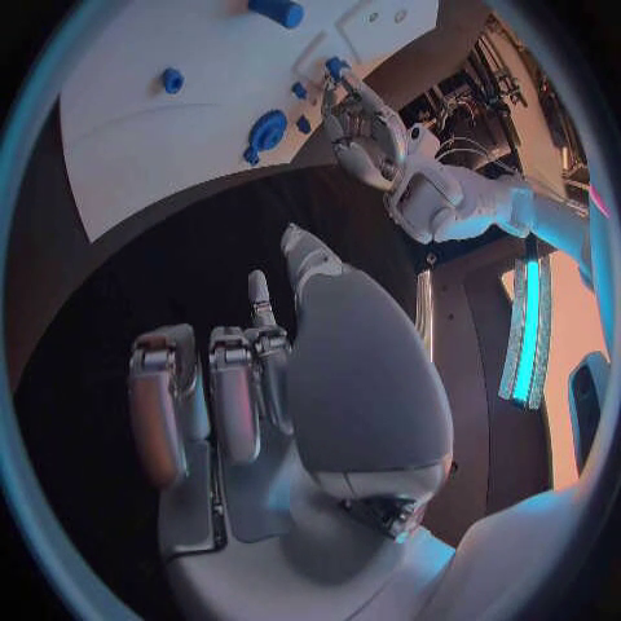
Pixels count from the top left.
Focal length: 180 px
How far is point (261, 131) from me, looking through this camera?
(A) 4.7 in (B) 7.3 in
(B) 7.3 in
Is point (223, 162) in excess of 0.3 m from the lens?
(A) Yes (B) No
(B) No
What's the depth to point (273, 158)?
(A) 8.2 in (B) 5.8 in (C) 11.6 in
(C) 11.6 in
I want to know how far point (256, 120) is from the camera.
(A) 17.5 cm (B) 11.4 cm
(A) 17.5 cm
